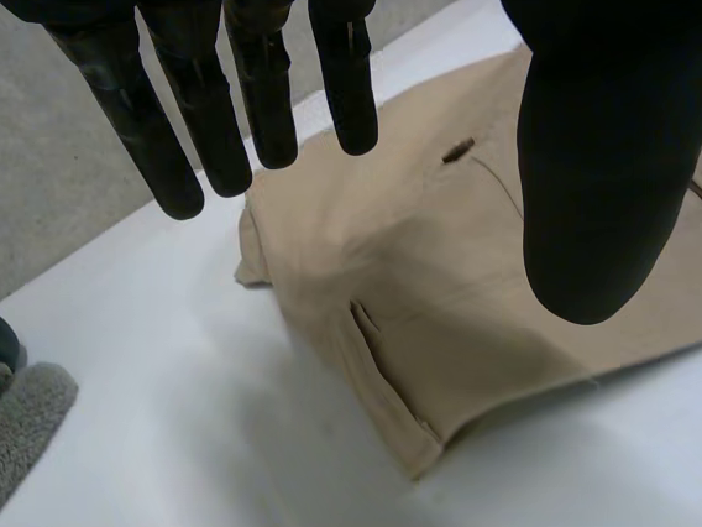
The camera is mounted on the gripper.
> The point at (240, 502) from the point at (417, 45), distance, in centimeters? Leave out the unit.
68.7
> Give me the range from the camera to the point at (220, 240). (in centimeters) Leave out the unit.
36.9
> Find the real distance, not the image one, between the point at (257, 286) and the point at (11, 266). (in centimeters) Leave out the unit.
41.6
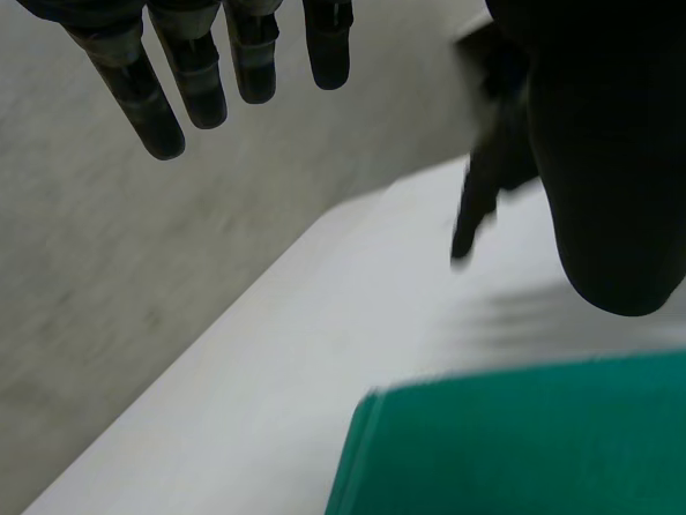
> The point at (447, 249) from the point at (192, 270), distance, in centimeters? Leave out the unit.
42.7
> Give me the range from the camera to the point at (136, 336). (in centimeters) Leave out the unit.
65.0
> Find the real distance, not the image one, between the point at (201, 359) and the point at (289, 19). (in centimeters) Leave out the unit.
77.1
